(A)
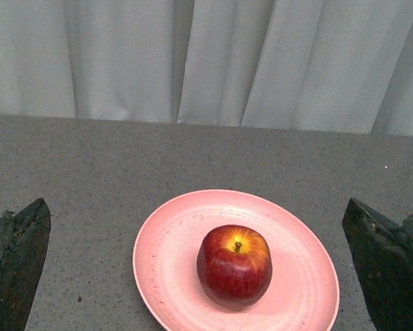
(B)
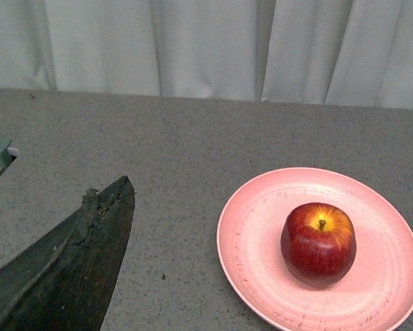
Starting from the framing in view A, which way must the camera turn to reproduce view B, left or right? Left.
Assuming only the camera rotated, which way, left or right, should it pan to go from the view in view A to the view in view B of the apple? Left.
